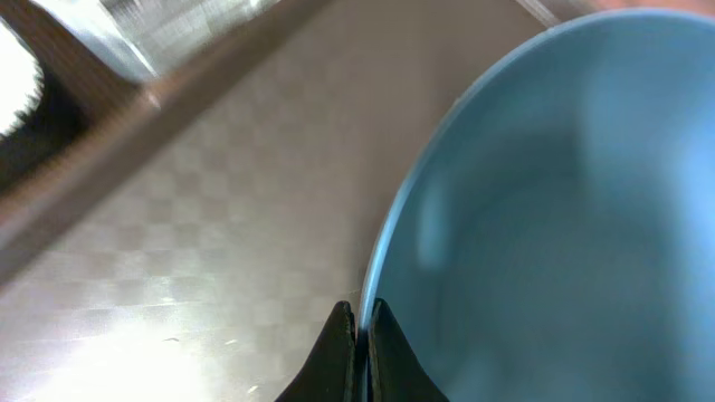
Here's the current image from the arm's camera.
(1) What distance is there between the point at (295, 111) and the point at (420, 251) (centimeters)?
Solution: Approx. 11 cm
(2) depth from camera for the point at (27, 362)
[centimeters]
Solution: Approx. 15 cm
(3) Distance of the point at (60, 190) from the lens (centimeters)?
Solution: Approx. 17 cm
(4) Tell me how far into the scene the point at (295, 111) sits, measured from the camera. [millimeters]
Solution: Approx. 193 mm
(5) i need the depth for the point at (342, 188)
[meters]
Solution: Approx. 0.19 m
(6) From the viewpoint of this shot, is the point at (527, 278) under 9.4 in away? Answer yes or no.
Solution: Yes
